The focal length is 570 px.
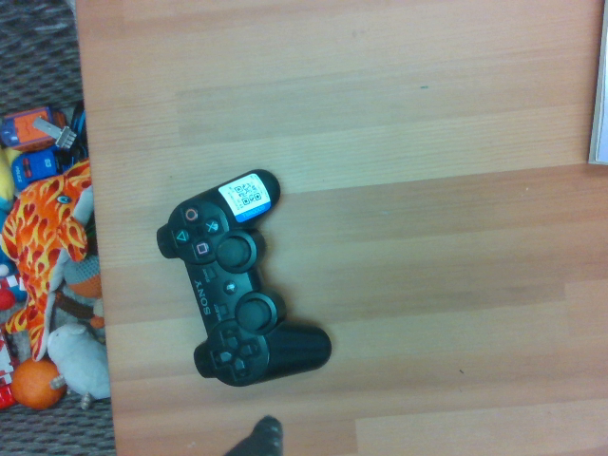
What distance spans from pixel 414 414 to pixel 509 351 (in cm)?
8.3

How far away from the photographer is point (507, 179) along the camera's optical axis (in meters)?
0.43

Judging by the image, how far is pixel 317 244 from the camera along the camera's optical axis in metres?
0.43

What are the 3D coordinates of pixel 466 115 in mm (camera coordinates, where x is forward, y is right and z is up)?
(429, 121, 84)

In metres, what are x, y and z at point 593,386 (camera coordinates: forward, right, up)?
(0.420, 0.209, -0.114)

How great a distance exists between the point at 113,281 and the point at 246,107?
0.17m

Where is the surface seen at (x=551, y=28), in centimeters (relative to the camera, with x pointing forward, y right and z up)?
(42.9, 18.2, 14.8)

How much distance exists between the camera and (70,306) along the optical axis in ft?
2.85

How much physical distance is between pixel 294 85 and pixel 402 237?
0.459 ft

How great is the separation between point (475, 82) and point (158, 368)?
1.047ft

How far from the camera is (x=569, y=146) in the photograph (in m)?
0.43

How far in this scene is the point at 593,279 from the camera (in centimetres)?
42.2

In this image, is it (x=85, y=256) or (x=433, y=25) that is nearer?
(x=433, y=25)

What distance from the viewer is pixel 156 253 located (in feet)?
1.43

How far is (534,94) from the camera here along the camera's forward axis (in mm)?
428

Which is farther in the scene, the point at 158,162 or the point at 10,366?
the point at 10,366

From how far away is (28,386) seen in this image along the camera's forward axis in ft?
2.69

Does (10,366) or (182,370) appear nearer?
(182,370)

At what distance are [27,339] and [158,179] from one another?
560 mm

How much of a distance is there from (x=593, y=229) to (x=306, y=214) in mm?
209

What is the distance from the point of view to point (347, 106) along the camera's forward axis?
0.43 m
